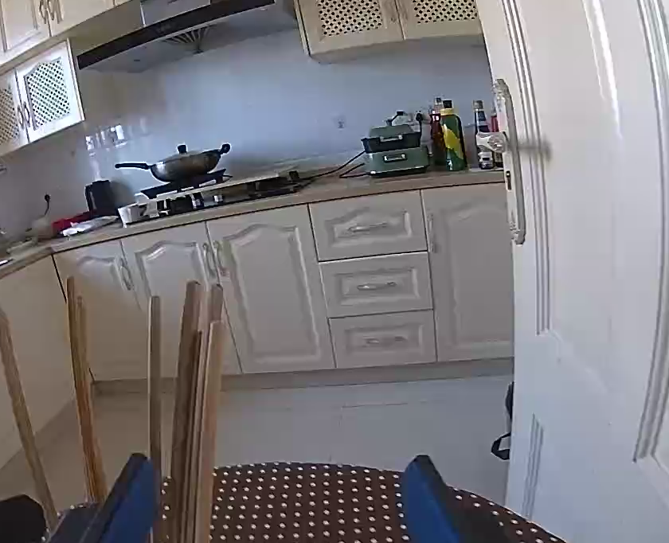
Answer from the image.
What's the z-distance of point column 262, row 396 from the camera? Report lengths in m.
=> Roughly 1.87 m.
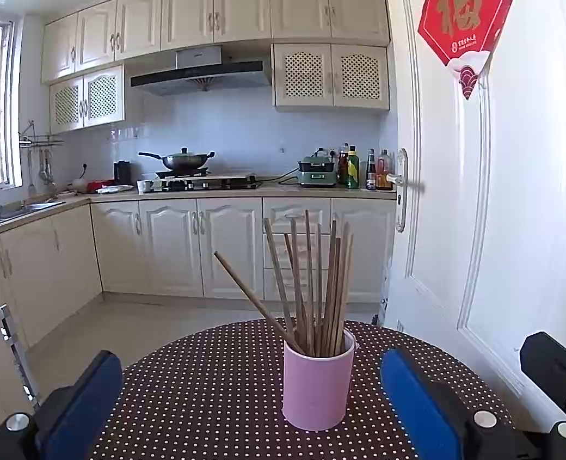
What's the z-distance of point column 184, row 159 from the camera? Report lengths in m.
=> Roughly 2.07 m.
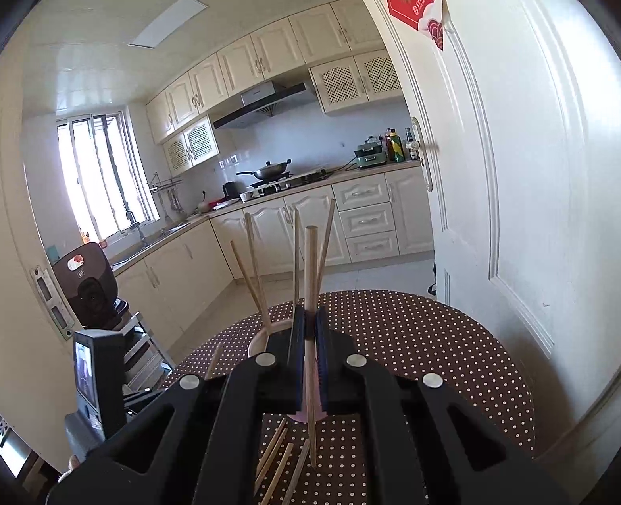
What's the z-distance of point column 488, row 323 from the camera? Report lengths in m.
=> Roughly 0.43 m.
